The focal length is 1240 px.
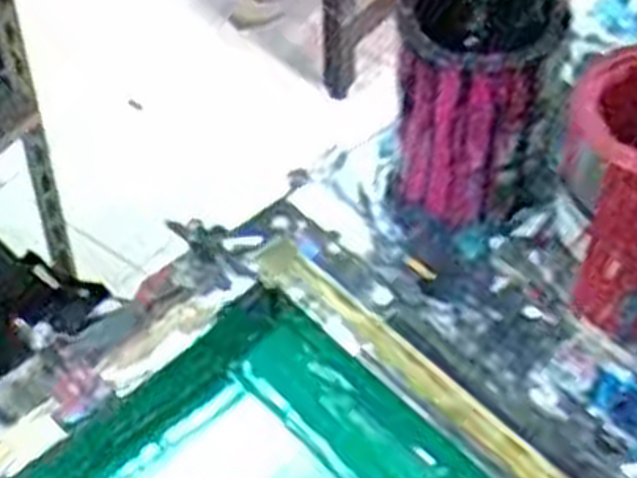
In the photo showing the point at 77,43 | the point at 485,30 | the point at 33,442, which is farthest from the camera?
the point at 77,43

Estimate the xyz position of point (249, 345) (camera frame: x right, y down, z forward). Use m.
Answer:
(-0.042, 0.065, 0.759)

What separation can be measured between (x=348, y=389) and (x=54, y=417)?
0.17 meters

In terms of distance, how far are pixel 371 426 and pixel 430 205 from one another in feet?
0.59

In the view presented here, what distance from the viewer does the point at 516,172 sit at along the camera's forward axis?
82.0cm

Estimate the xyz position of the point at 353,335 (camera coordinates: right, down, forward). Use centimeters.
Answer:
(2.1, 5.8, 74.6)

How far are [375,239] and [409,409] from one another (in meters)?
0.15

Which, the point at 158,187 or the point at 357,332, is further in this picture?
the point at 158,187

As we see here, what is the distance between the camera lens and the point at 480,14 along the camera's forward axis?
788 millimetres

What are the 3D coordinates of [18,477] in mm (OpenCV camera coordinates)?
(-172, 136, 707)

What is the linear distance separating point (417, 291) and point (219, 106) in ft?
4.55

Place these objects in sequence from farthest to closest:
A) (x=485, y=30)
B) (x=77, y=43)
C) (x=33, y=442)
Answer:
(x=77, y=43)
(x=485, y=30)
(x=33, y=442)

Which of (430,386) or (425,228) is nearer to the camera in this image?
(430,386)

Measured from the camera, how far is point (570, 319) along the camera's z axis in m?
0.79

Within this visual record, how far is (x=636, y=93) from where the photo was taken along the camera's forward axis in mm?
722

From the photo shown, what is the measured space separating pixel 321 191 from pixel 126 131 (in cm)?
134.1

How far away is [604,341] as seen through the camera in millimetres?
781

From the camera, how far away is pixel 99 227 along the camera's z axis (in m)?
2.14

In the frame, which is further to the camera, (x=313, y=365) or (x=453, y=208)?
(x=453, y=208)

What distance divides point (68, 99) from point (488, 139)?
4.744 ft

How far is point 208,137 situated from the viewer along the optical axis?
85.12 inches

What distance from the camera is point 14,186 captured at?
6.493 ft

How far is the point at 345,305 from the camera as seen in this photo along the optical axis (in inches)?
29.71
